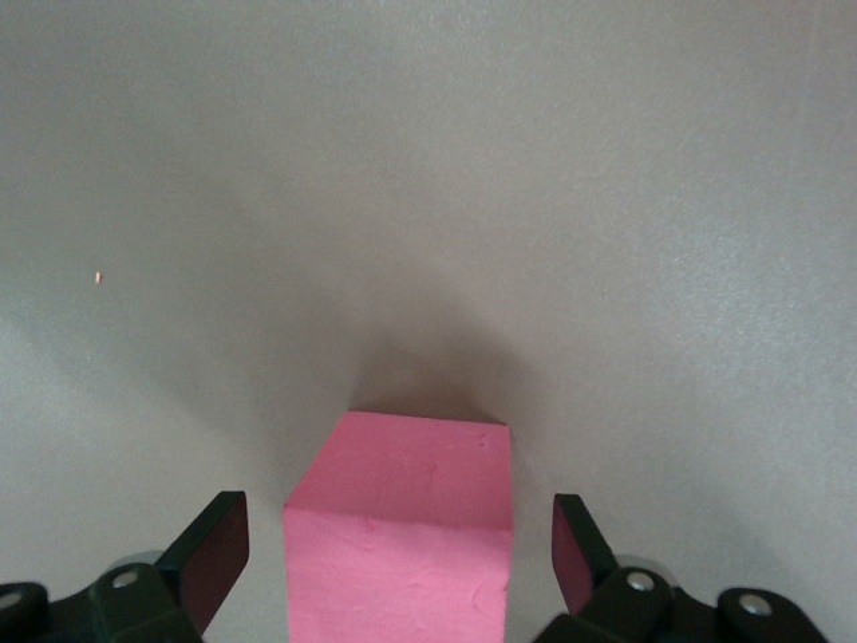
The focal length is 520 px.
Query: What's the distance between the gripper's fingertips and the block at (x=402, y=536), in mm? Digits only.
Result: 35
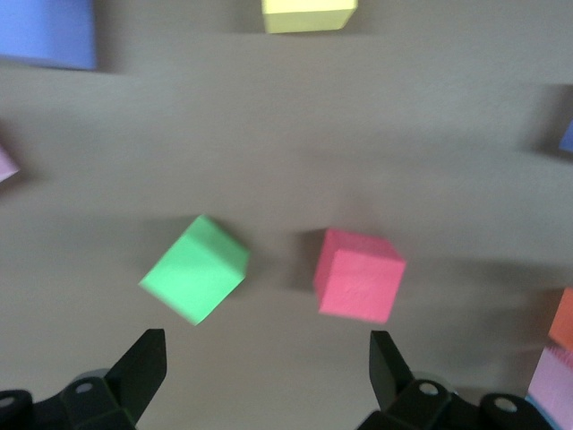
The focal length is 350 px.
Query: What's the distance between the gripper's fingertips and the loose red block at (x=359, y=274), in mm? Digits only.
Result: 149
